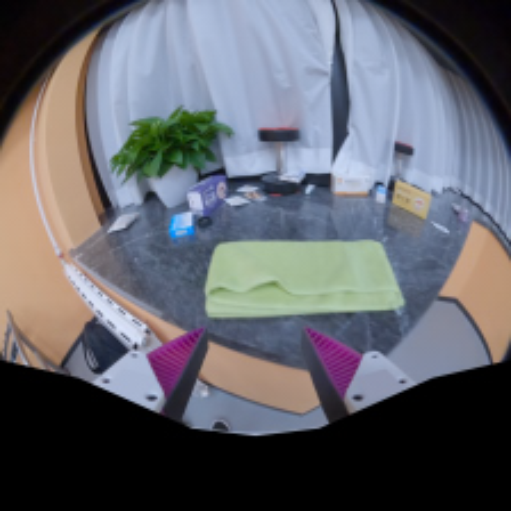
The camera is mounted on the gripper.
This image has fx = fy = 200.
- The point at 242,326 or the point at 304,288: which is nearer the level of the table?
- The point at 242,326.
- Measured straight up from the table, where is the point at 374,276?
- 0.9 inches.
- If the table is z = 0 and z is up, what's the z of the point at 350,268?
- 1.0 inches.
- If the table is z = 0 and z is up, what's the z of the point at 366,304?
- 0.6 inches.
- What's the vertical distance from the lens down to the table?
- 11.4 inches.
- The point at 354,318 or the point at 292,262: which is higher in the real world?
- The point at 292,262.
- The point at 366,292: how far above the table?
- 0.7 inches.
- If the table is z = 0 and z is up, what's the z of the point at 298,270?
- 1.0 inches.
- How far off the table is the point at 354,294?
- 0.7 inches.
